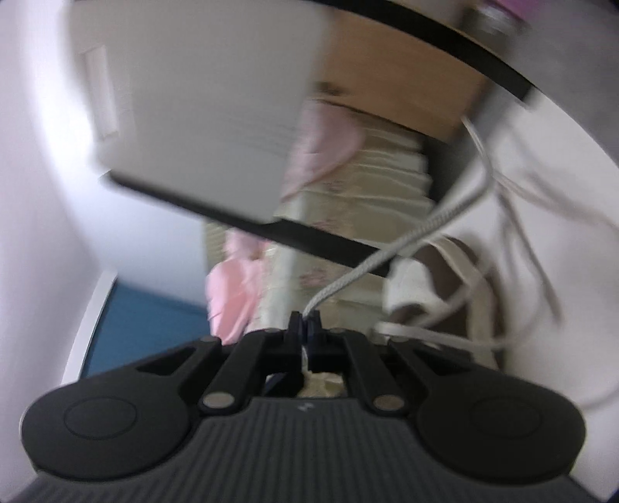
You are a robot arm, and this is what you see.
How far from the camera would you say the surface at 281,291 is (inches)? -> 23.9
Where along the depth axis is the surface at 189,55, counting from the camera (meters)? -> 0.219
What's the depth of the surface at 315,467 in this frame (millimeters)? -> 38
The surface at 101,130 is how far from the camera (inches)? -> 12.2
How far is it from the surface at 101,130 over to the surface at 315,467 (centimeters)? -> 44.5
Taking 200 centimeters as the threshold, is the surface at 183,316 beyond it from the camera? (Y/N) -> Y
